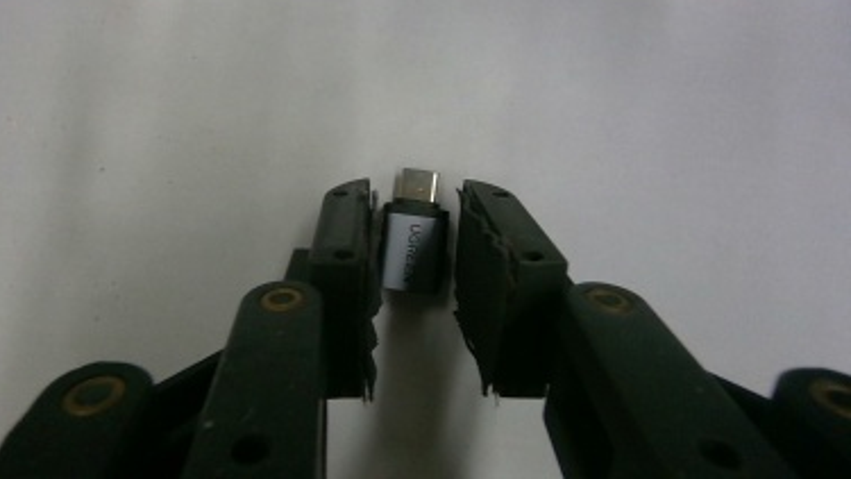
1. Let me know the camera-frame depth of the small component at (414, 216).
9.3 centimetres
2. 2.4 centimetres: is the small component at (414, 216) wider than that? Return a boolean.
false
